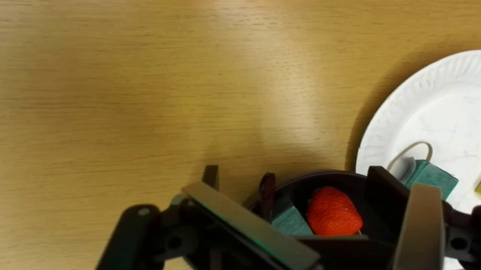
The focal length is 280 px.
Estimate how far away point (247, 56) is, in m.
0.239
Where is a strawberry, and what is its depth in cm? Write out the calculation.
Position in the image: (335, 220)
Endpoints: (310, 226), (352, 202)
Size in the image = sqrt((352 - 310)**2 + (226 - 202)**2) = 48 px
True size ~ 4.0 cm
Distance from the camera = focal length * true size / size in the image = 280 * 4.0 / 48 = 23.3 cm
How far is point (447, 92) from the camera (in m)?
0.268
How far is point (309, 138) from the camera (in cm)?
26.0
